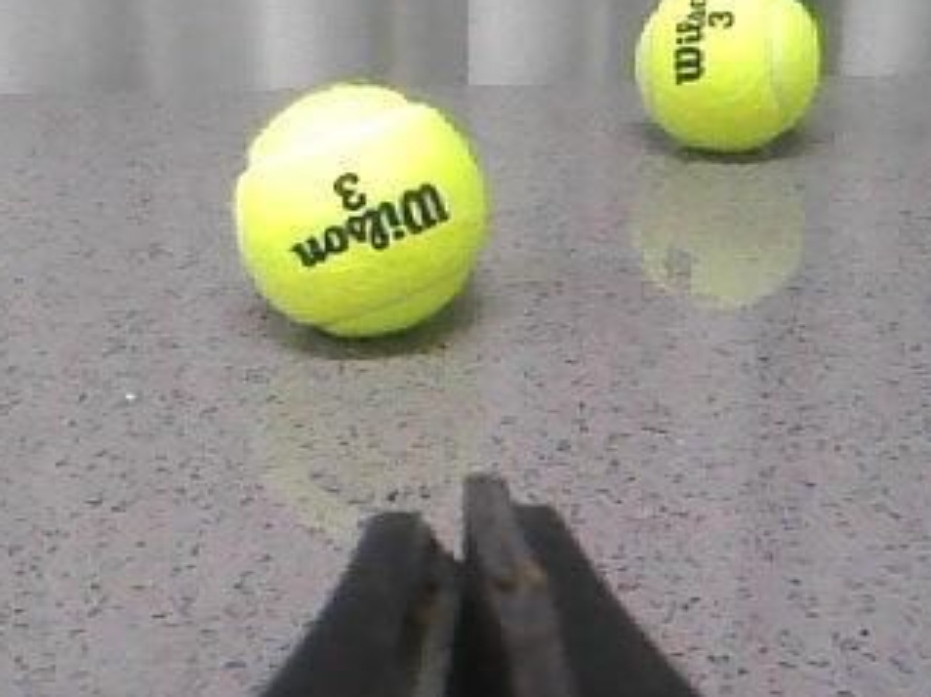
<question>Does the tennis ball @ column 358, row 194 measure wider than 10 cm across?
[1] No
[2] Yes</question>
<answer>[1] No</answer>
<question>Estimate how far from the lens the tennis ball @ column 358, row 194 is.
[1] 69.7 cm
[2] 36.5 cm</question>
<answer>[2] 36.5 cm</answer>
